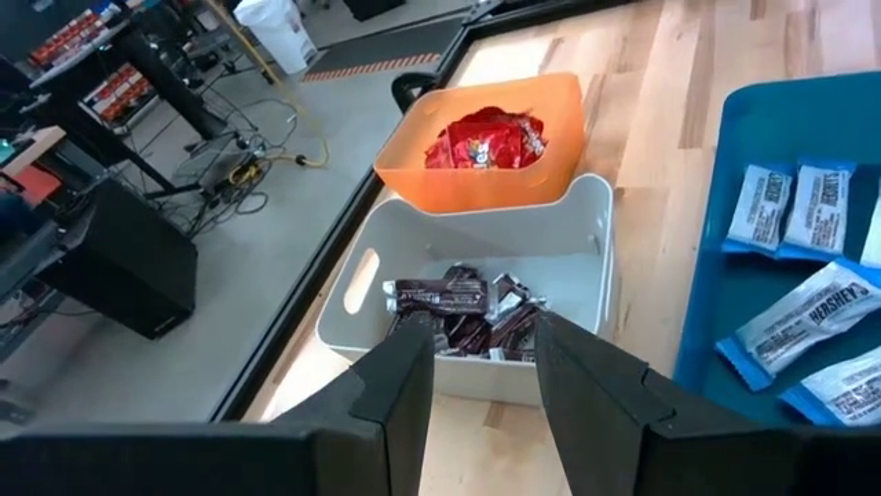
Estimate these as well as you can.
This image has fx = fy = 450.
How far is the blue tray at (x=812, y=117) from the end of the gripper fingers? Use cm. Just the number.
=> 31.5
Could you estimate how far the white bin at (x=545, y=243) is from the camera? Use cm. Just the number.
=> 35.3
Give me the side offset to the white bin at (x=545, y=243), measured from the fingertips. Use cm. Just the number. Positive means left.
=> -6.9
